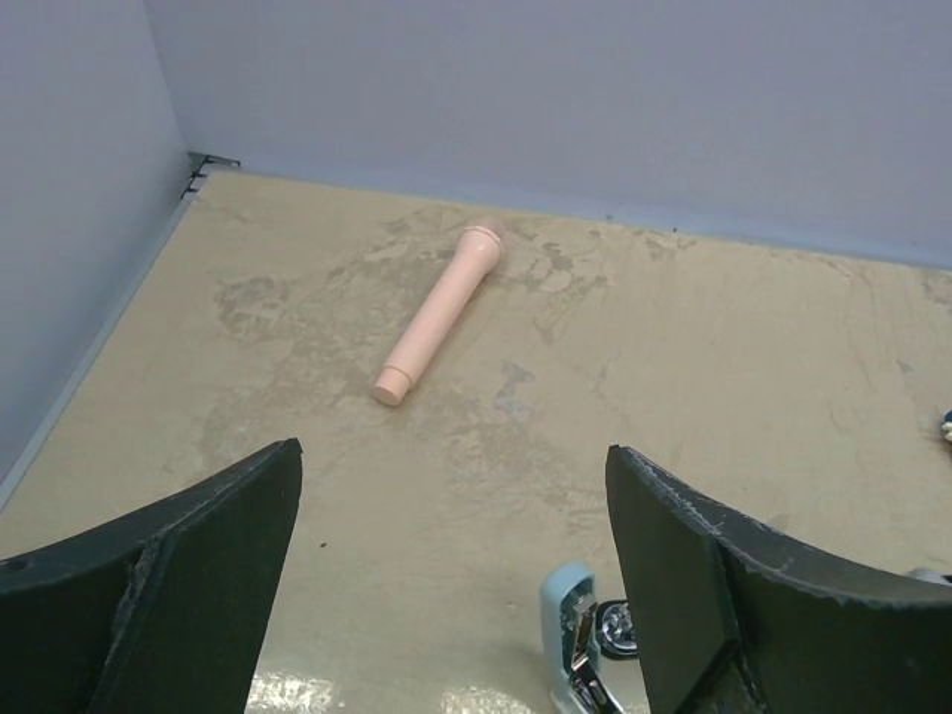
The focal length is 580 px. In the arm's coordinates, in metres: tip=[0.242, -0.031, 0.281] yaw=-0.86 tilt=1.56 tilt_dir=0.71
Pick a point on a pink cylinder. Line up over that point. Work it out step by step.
Pink cylinder: pixel (478, 253)
Going straight down, the gripper lands at: (417, 692)
Gap right in the picture ≈ 0.030 m
Gap up in the picture ≈ 0.369 m
Picture right, in the arm's axes = (cos(yaw), sin(yaw)) = (cos(-0.86), sin(-0.86)) = (0.652, -0.758)
Picture up, in the arm's axes = (-sin(yaw), cos(yaw)) = (0.758, 0.652)
Move = gap right × picture right + gap up × picture up = 0.030 × (0.652, -0.758) + 0.369 × (0.758, 0.652) = (0.299, 0.218) m
Goal = tip + move = (0.242, -0.031) + (0.299, 0.218) = (0.541, 0.187) m
Distance to move = √(0.299² + 0.218²) = 0.370 m
Lined up to begin with (within 0.02 m)? 0.370 ≥ 0.02, so no
